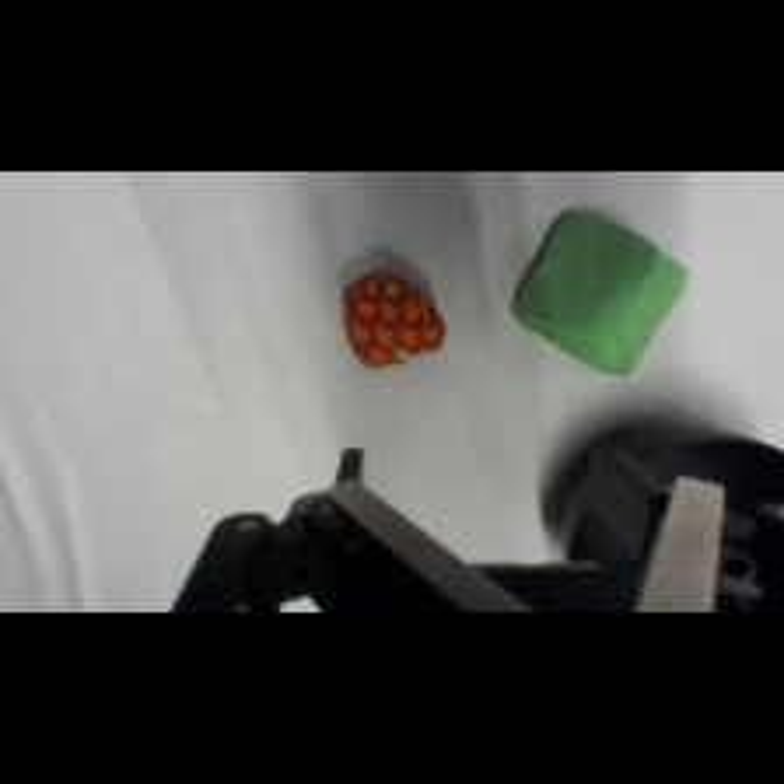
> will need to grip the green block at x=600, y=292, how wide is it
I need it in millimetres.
94
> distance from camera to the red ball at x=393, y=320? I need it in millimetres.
256
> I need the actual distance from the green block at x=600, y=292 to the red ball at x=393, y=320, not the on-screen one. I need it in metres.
0.130
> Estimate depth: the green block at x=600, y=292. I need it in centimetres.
26.3
